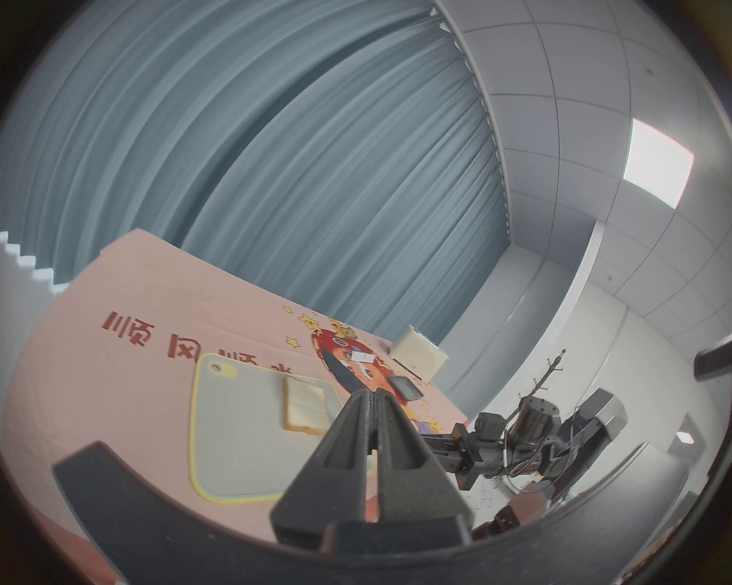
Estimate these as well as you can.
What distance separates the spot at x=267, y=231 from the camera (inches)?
38.4 inches.
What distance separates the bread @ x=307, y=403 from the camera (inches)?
10.9 inches.
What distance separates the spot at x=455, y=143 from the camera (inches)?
50.2 inches.
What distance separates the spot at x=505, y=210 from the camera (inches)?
88.3 inches.
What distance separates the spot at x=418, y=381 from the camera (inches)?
30.8 inches.
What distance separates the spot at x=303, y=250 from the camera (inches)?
43.4 inches.
